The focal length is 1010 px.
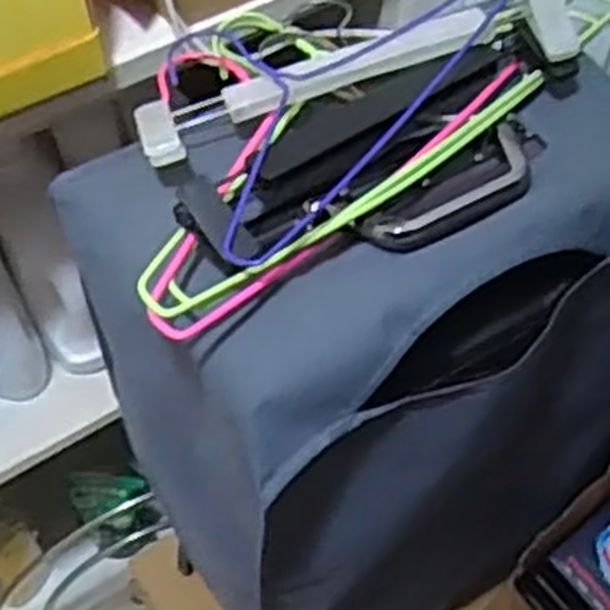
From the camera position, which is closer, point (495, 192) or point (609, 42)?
point (495, 192)

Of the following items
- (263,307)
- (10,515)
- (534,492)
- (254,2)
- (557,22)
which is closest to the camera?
(263,307)

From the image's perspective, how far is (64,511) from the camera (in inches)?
48.86

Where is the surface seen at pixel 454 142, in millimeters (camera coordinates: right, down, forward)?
(98, -106, 660)

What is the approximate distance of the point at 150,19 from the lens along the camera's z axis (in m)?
0.785

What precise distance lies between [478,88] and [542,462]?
32.9cm

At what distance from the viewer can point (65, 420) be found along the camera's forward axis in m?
1.037

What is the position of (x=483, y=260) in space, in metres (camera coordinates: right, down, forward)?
(0.107, -0.027, 0.601)

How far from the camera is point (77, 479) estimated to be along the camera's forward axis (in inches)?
50.37

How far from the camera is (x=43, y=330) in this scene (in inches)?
40.37

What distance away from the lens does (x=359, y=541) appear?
702 mm

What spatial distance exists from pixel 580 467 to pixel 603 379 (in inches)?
5.89

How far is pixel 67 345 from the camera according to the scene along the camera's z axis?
1.038 meters

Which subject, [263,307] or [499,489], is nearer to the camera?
[263,307]

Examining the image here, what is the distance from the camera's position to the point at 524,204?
63.4 cm

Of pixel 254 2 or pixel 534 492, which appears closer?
pixel 254 2

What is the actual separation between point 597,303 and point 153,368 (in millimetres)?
300

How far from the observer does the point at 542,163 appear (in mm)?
663

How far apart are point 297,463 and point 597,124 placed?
1.016ft

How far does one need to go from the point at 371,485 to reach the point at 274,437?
0.111 meters

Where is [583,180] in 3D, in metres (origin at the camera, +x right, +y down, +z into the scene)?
(0.178, -0.079, 0.638)

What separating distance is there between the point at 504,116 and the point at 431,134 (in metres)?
0.054

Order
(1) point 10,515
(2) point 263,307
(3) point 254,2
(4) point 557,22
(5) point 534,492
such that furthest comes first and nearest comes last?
1. (1) point 10,515
2. (5) point 534,492
3. (3) point 254,2
4. (4) point 557,22
5. (2) point 263,307
